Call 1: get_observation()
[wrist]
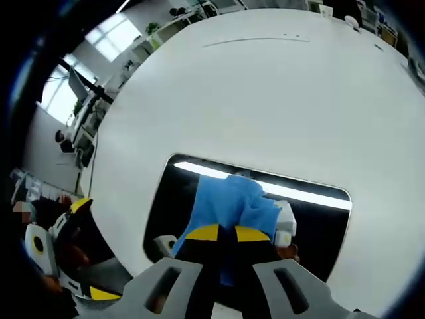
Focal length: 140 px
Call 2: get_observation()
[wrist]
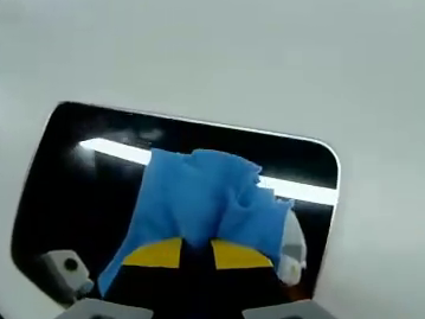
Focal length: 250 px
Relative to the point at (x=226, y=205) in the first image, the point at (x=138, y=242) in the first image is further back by 54 millimetres.
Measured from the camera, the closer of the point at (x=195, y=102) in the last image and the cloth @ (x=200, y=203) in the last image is the cloth @ (x=200, y=203) in the last image.
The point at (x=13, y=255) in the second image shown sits 161 millimetres from the camera.
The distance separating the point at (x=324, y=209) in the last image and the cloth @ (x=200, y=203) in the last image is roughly 69 millimetres.
